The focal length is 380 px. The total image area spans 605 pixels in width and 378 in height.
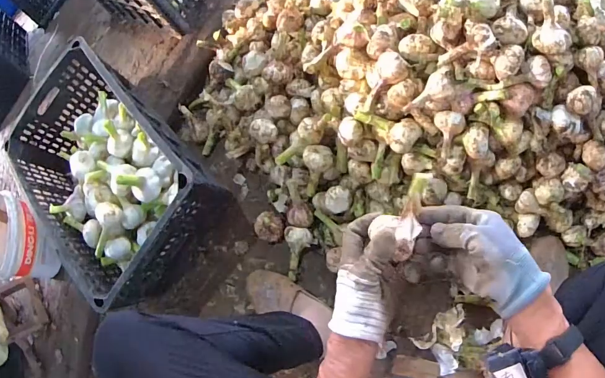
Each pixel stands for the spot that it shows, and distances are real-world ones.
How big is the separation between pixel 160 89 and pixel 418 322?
0.745 m

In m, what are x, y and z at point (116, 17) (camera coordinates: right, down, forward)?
(-0.591, -0.473, 0.960)

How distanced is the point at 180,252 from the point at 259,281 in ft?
0.575

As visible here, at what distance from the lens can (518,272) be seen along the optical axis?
0.310 metres

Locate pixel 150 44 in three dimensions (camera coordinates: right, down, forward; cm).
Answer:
(-40.6, -34.3, 86.3)

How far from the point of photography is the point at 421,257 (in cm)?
40.3

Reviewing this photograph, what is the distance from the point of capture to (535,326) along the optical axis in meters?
0.295

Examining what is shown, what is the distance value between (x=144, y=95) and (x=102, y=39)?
13.59 inches

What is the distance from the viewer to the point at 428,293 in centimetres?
65.0

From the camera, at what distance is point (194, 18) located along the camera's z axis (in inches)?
32.29

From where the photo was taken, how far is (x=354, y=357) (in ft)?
1.175

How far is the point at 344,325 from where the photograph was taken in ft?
1.216

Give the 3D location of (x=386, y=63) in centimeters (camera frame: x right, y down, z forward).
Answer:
(11.8, -18.5, 52.8)

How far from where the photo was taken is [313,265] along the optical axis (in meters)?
0.723

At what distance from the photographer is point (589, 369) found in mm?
247
